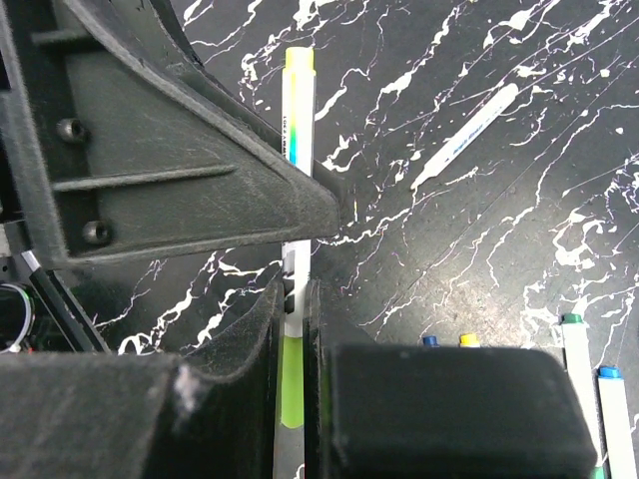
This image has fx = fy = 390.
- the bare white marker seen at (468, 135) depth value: 0.309 meters.
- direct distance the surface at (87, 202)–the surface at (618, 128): 0.343 meters.
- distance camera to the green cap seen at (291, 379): 0.152 meters.
